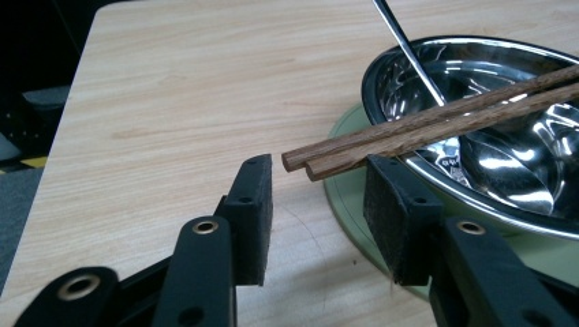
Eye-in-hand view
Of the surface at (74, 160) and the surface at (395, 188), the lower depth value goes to the surface at (395, 188).
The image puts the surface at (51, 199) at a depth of 16.0 cm.
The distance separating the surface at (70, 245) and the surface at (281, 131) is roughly 13.0 cm.
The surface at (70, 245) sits 14.3 cm from the camera.
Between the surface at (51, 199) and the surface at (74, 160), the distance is 2.9 cm.
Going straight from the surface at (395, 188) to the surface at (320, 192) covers 8.7 cm.
